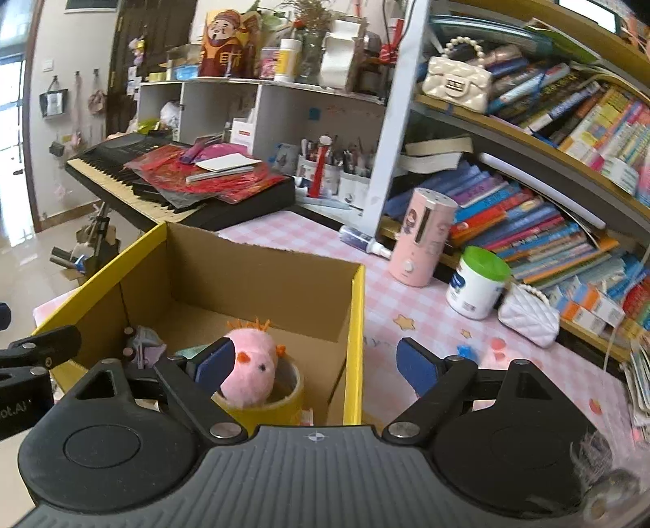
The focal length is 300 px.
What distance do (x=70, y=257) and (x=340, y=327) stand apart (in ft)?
4.778

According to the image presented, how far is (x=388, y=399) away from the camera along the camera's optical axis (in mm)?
310

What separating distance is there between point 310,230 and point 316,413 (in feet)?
1.391

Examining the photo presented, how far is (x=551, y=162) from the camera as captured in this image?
44.7cm

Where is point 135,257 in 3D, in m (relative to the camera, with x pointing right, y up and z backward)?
(-0.183, 0.012, -0.272)

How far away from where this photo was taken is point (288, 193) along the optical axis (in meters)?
0.712

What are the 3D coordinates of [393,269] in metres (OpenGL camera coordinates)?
(0.144, 0.002, -0.534)

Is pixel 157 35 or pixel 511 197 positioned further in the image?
pixel 157 35

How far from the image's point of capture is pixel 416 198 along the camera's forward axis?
1.550 feet

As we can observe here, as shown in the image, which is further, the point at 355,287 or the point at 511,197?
the point at 511,197

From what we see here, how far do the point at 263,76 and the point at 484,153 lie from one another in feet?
1.996

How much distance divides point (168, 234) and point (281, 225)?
12.95 inches

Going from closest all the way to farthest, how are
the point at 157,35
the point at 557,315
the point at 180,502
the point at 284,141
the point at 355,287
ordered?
the point at 180,502
the point at 355,287
the point at 557,315
the point at 284,141
the point at 157,35

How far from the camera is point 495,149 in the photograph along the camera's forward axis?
51.1 cm

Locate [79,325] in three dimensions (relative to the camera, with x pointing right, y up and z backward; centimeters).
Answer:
(-19.9, -4.7, -19.8)

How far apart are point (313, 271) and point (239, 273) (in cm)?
8.6

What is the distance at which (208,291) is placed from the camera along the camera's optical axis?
1.170 feet

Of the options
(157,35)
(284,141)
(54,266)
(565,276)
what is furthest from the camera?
(54,266)

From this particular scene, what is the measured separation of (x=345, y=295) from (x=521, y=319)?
34.1 centimetres

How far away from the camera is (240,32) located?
0.667 meters

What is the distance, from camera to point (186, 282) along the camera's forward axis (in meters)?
0.355

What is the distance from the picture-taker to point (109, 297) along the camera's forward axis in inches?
9.41

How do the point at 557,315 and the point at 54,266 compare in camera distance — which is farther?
the point at 54,266
